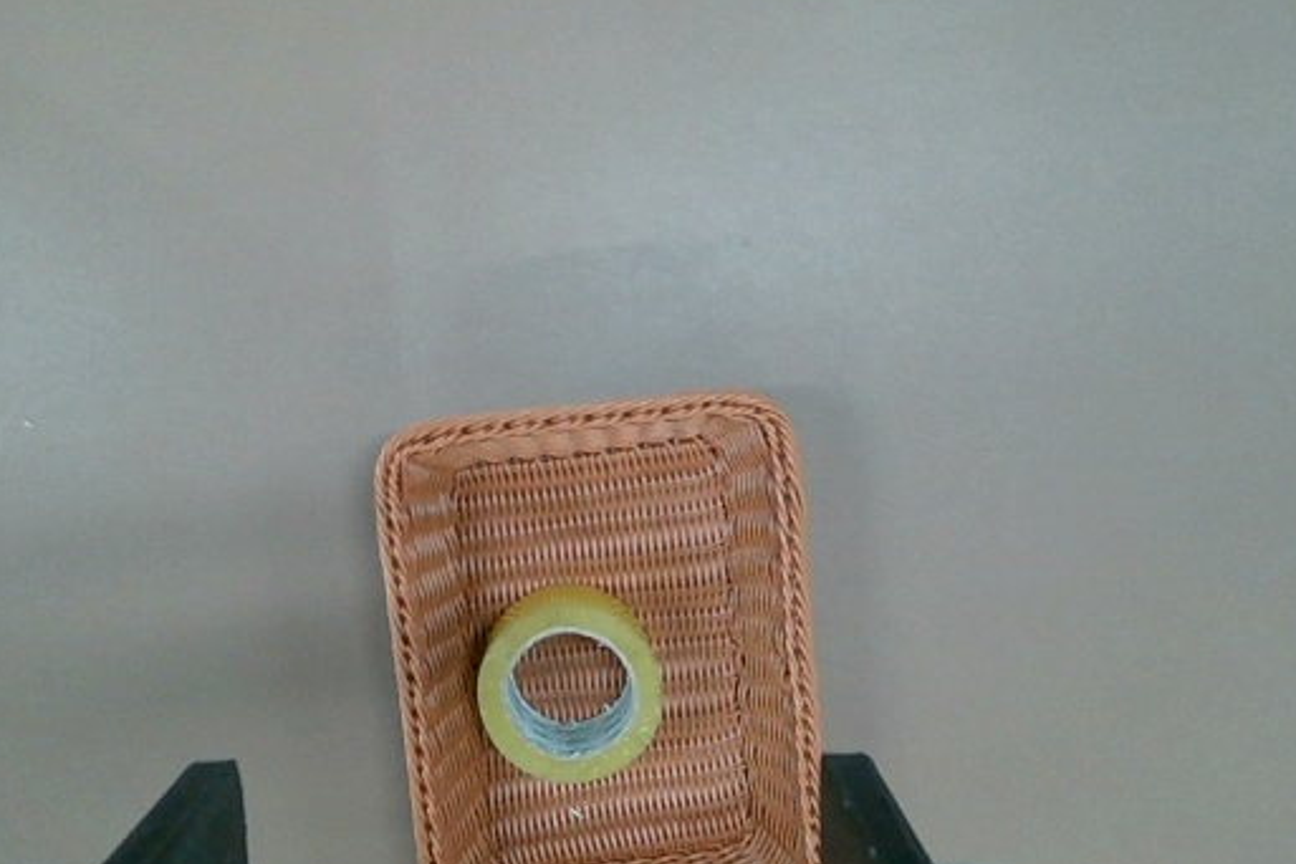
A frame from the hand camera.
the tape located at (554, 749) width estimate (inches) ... 4
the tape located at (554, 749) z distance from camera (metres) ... 0.60
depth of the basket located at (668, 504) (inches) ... 24
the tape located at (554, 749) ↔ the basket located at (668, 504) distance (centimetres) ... 17
